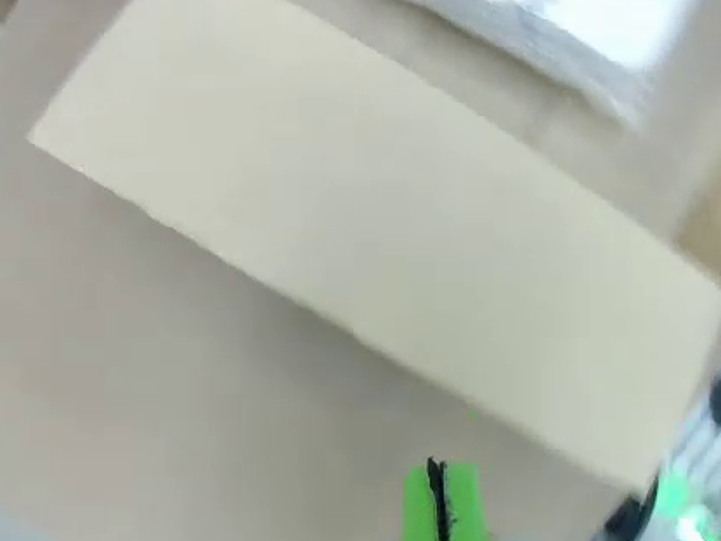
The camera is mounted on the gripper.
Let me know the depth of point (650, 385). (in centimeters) Depth: 27.3 cm.
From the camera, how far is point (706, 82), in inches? About 14.7 in from the camera.
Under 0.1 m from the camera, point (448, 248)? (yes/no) no
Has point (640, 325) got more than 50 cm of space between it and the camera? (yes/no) no
